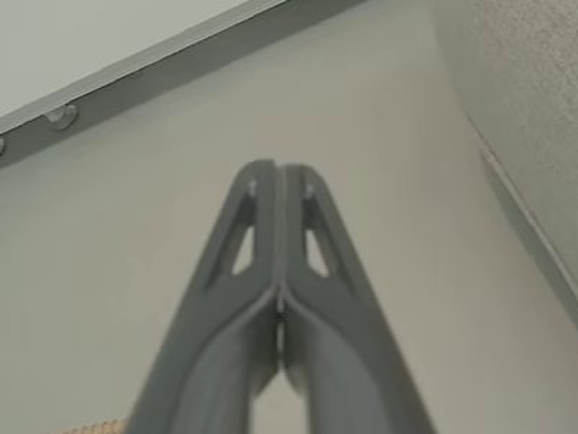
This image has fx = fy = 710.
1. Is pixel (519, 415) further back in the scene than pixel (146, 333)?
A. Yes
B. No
B
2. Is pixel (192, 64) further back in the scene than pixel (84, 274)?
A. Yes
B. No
A
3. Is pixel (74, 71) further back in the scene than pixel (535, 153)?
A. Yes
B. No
A
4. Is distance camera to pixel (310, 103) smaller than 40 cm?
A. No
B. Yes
A
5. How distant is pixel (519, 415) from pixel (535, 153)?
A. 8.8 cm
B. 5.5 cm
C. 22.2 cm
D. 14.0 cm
C
